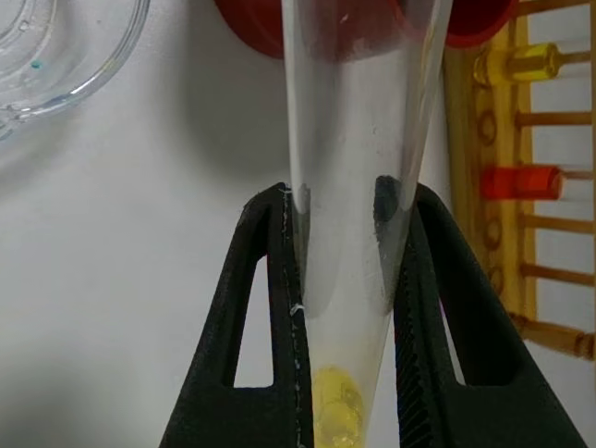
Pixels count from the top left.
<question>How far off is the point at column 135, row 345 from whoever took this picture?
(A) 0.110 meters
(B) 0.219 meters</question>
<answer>B</answer>
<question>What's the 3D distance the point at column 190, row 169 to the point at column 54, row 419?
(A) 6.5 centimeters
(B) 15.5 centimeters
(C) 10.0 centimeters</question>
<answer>C</answer>
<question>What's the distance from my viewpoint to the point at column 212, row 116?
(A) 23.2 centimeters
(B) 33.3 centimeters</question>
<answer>A</answer>
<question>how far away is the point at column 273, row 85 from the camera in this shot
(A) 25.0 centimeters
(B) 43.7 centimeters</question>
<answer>A</answer>
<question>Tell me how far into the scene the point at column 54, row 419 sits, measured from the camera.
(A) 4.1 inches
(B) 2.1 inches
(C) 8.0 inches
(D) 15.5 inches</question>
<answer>C</answer>
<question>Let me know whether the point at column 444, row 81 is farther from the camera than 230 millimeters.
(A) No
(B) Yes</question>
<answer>B</answer>
